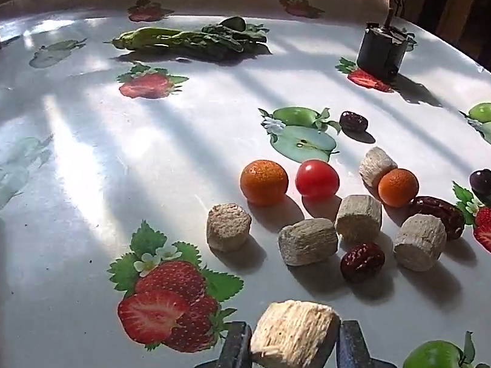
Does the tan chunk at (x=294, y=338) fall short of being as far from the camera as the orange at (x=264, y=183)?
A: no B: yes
B: yes
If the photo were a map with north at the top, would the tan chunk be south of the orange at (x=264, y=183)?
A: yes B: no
A: yes
